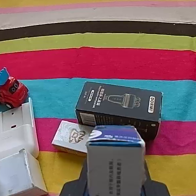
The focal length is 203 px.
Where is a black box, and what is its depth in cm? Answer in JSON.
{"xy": [119, 108], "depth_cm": 19.6}
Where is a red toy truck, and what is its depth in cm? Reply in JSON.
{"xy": [9, 92], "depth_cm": 23.0}
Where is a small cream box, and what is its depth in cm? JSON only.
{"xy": [69, 137], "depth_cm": 20.5}
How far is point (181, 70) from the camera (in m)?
0.277
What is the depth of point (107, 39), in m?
0.322
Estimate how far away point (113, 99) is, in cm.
20.3
